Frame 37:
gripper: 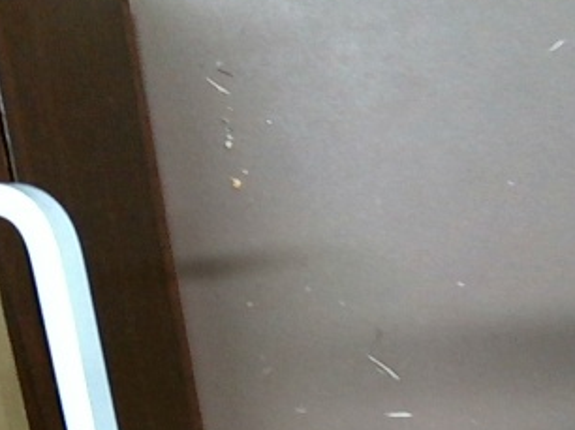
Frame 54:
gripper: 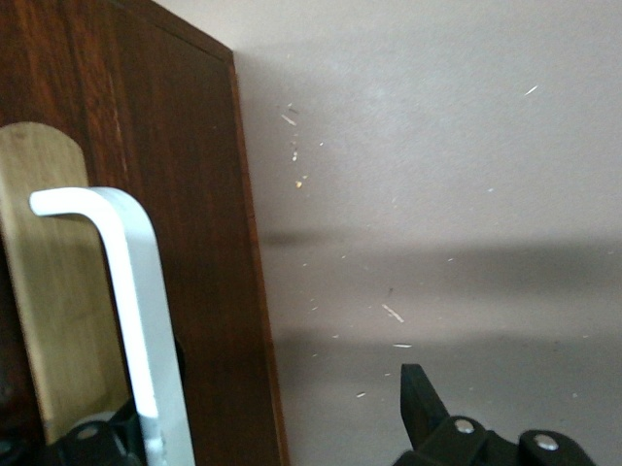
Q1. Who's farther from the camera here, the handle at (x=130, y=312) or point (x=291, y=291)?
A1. Point (x=291, y=291)

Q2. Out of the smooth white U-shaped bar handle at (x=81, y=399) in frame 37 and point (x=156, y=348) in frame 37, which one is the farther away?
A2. Point (x=156, y=348) in frame 37

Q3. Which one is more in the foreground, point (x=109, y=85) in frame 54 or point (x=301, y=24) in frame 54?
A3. Point (x=109, y=85) in frame 54

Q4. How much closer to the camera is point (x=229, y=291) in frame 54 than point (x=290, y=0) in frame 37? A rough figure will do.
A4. 9 cm

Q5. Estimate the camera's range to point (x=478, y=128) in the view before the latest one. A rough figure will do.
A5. Around 30 cm

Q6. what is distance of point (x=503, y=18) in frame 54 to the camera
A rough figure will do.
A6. Around 20 cm

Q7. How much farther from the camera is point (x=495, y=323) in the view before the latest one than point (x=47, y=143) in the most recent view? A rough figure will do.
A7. 19 cm

